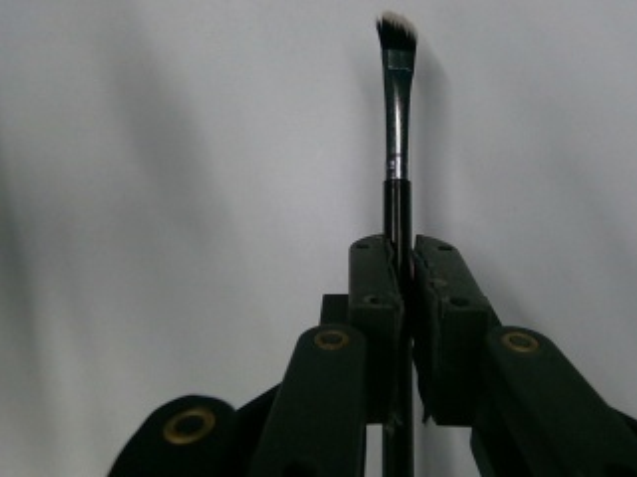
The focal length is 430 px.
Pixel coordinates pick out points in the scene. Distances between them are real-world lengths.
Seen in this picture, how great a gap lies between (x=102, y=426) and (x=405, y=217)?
0.114 metres

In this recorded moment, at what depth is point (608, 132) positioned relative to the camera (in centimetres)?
12.8

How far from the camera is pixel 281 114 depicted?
0.509ft

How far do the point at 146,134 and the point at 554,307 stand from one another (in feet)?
0.493

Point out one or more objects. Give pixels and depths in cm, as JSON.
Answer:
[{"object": "brush", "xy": [397, 120], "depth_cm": 10.1}]

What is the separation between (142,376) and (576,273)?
0.444 ft

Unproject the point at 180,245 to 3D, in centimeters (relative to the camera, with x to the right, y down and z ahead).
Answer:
(-4.6, 0.2, 15.0)

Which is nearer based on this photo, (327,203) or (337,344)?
(337,344)

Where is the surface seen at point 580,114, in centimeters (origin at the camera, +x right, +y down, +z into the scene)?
(8.4, -4.0, 13.2)

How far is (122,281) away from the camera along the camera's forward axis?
15.1cm

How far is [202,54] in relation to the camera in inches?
6.68

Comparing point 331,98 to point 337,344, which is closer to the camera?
point 337,344

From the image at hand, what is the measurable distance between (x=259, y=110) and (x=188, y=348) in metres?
0.085

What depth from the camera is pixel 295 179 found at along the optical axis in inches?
5.79

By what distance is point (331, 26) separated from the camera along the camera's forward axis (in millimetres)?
161

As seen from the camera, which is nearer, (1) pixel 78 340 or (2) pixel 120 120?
(1) pixel 78 340

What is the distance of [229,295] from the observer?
0.141 meters

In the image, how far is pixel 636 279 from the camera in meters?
0.115
